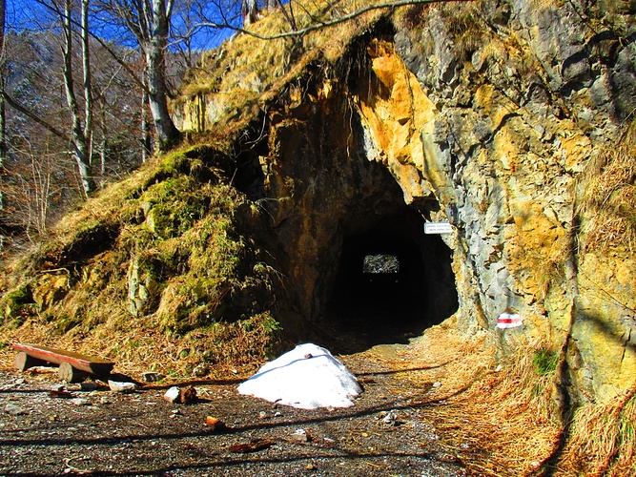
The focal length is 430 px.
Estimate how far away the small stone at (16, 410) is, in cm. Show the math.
Edge pixels: (3, 408), (27, 412)
True span: about 19.8 cm
Span in pixels = sqrt((27 - 3)^2 + (412 - 408)^2) = 24 px
Depth = focal length * true span / span in pixels = 430 * 19.8 / 24 = 354.8 cm
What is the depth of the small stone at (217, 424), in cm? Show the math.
Edge pixels: (206, 417), (224, 429)
True span: about 18.8 cm
Span in pixels = sqrt((224 - 206)^2 + (429 - 417)^2) = 22 px
Depth = focal length * true span / span in pixels = 430 * 18.8 / 22 = 367.5 cm
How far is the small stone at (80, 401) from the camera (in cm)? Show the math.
Edge pixels: (71, 401), (90, 401)
True span: about 17.8 cm
Span in pixels = 90 - 71 = 19 px
Depth = focal length * true span / span in pixels = 430 * 17.8 / 19 = 402.8 cm
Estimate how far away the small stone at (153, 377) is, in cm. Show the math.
Edge pixels: (141, 377), (165, 376)
True span: about 27.7 cm
Span in pixels = sqrt((165 - 141)^2 + (377 - 376)^2) = 24 px
Depth = focal length * true span / span in pixels = 430 * 27.7 / 24 = 496.3 cm
